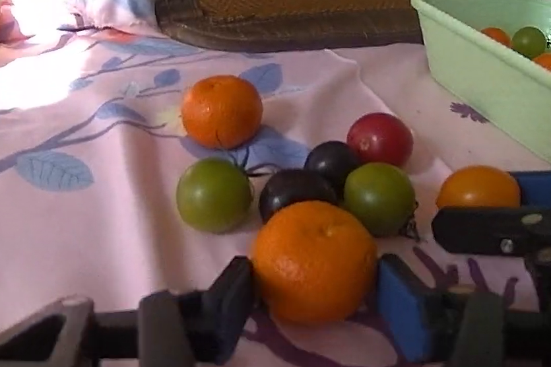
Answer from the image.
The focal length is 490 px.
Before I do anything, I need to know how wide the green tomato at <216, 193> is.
2.8 centimeters.
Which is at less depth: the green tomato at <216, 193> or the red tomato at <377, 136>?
The green tomato.
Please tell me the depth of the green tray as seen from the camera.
24.4 centimeters.
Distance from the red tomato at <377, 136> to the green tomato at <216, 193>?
7.8 centimeters.
